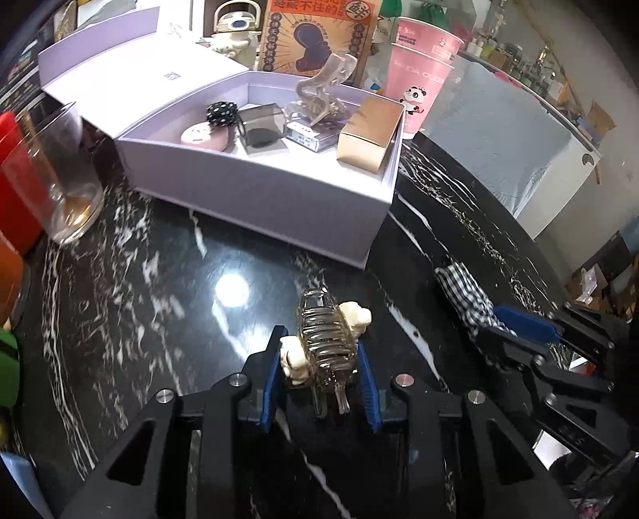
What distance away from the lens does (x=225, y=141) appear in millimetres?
210

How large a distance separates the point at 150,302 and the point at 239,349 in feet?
0.222

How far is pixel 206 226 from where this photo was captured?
16.7cm

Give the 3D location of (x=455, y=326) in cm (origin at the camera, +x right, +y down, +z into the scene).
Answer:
(9.8, 4.0, 15.3)

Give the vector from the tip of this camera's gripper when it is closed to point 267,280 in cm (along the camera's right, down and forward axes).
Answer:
(-3.2, -2.9, 2.1)

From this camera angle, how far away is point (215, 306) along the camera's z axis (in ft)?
0.448

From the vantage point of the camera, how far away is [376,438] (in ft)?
0.359

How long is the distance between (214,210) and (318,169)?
0.340 feet

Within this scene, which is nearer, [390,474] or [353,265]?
[390,474]

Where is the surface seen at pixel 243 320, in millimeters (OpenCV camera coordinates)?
(-44, 29, 135)

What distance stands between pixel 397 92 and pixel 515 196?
0.626 metres

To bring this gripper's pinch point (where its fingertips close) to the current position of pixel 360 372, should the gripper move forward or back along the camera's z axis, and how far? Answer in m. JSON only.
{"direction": "back", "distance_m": 0.037}

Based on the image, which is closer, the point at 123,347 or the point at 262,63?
the point at 123,347

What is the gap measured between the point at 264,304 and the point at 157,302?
0.071 m

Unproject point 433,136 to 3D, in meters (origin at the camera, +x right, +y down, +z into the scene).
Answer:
(0.403, -0.469, 0.697)

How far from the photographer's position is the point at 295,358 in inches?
3.47

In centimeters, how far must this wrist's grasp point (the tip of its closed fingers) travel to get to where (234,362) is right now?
4.9

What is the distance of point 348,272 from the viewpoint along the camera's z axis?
0.164 m

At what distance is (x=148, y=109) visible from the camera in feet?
0.497

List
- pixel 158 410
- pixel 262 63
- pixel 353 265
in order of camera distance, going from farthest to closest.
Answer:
pixel 262 63 > pixel 353 265 > pixel 158 410

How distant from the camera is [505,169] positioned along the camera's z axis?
22.44 inches

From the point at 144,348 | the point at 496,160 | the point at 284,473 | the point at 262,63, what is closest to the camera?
the point at 284,473

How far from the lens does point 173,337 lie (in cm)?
12.2

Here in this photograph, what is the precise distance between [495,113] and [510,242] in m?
0.676

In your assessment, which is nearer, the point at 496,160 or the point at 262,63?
the point at 262,63

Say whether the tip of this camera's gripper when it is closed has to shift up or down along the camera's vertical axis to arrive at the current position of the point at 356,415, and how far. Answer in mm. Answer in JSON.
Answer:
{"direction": "down", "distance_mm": 44}

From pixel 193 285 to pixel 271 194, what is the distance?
75 mm
